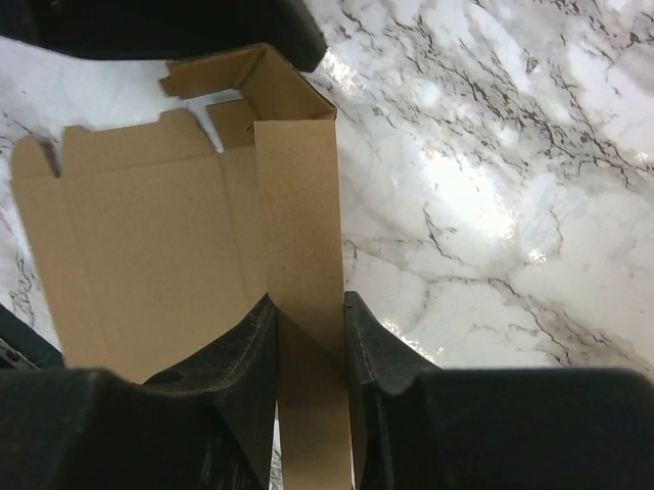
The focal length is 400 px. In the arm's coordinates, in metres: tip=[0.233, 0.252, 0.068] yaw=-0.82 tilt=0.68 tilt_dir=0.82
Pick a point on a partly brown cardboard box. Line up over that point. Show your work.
Partly brown cardboard box: at (159, 234)
Going straight down, the gripper lands at: (313, 300)
Error right in the picture ≈ -0.081 m
Error up in the picture ≈ 0.017 m
Picture right, in the arm's axes = (cos(yaw), sin(yaw)) = (cos(-0.82), sin(-0.82)) = (0.682, -0.731)
Picture up, in the arm's axes = (-sin(yaw), cos(yaw)) = (0.731, 0.682)
Move = error right * picture right + error up * picture up = -0.081 * (0.682, -0.731) + 0.017 * (0.731, 0.682) = (-0.043, 0.071) m
Goal = tip + move = (0.233, 0.252) + (-0.043, 0.071) = (0.190, 0.323) m
Length of the move = sqrt((-0.043)^2 + 0.071^2) = 0.083 m
Lined up already (within 0.02 m)? 0.083 >= 0.02, so no
